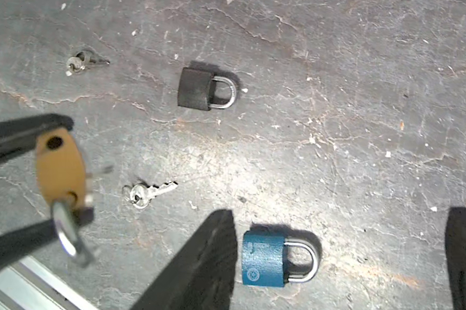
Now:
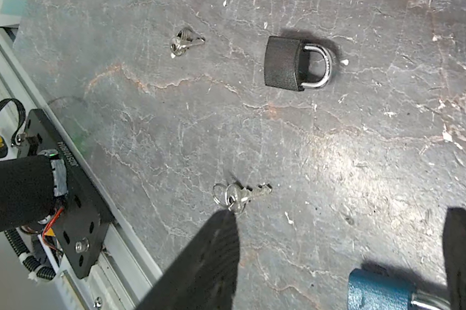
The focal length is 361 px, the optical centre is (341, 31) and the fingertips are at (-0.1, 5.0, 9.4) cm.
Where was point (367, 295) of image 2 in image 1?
[256, 245]
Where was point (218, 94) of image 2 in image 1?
[123, 110]
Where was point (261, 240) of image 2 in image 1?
[165, 225]
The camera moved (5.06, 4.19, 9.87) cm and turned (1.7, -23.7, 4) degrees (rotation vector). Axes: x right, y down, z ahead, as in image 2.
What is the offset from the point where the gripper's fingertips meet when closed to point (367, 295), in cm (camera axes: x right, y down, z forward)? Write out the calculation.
Same point in image 1: (256, 245)
Lens distortion: small
Corrected for the turn = (256, 245) rotated by (-1.7, 23.7, -4) degrees = (423, 260)
Parallax in x = 423 - 367 = 56 px
Pixels from centre = 423 - 341 = 82 px
Depth = (focal length * move right - pixels from centre * move ahead) / parallax = (361 * 5.06 - 82 * 9.87) / 56 = (1826.66 - 809.34) / 56 = 1017.32 / 56 = 18.2 cm
Right of the camera ≈ 1.3 cm
Down from the camera ≈ 12.5 cm
From the fingertips = (right, down, depth) - fingertips = (1.3, 12.5, 18.2) - (-0.1, 5.0, 9.4) = (1.4, 7.5, 8.8) cm
Between the fingers? no
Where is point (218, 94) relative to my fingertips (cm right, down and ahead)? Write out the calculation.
Same point in image 1: (123, 110)
Lens distortion: small
Corrected for the turn = (123, 110) rotated by (-1.7, 23.7, -4) degrees = (298, 118)
Parallax in x = 298 - 218 = 80 px
Pixels from centre = 298 - 341 = -43 px
Depth = (focal length * move right - pixels from centre * move ahead) / parallax = (361 * 5.06 - (-43) * 9.87) / 80 = (1826.66 - (-424.41)) / 80 = 2251.07 / 80 = 28.1 cm
Right of the camera ≈ -9.6 cm
Down from the camera ≈ 4.6 cm
From the fingertips = (right, down, depth) - fingertips = (-9.6, 4.6, 28.1) - (-0.1, 5.0, 9.4) = (-9.5, -0.4, 18.7) cm
Between the fingers? no
